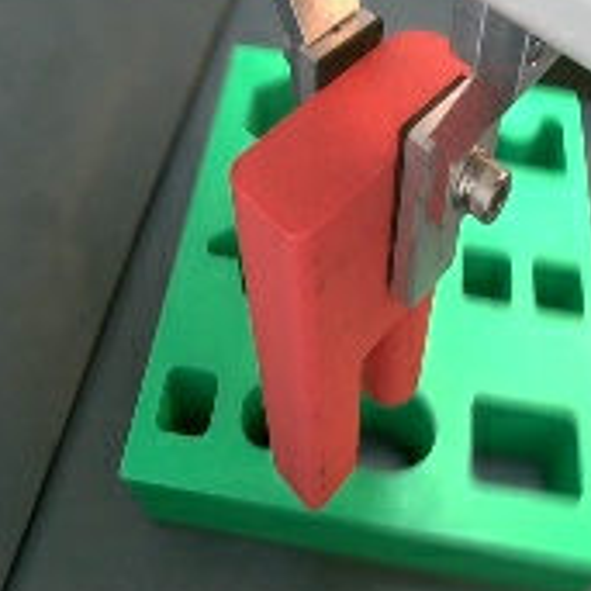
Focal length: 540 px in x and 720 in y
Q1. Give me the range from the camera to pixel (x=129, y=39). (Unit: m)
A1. About 0.385 metres.

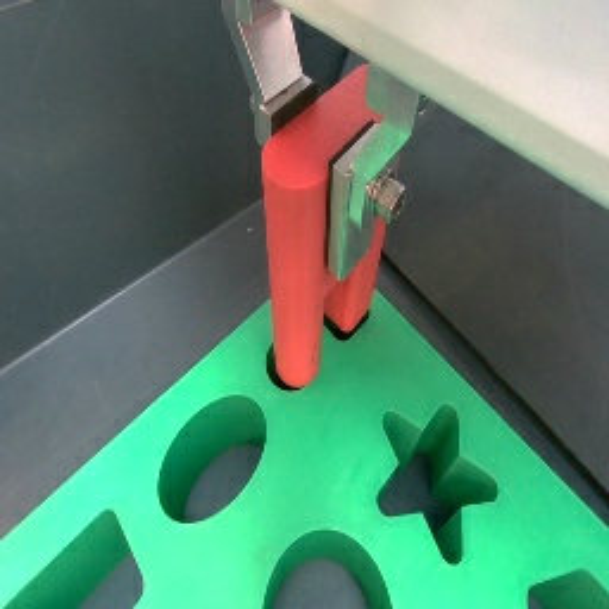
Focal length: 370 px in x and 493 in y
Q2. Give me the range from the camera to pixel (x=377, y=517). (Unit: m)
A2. About 0.163 metres.

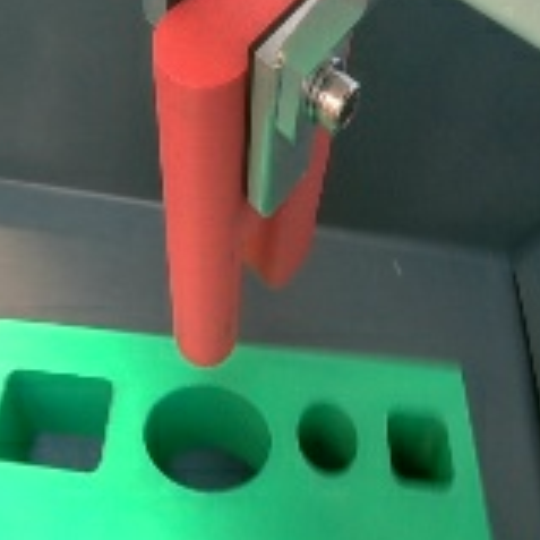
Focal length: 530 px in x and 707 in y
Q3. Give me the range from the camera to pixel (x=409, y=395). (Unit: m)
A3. About 0.251 metres.

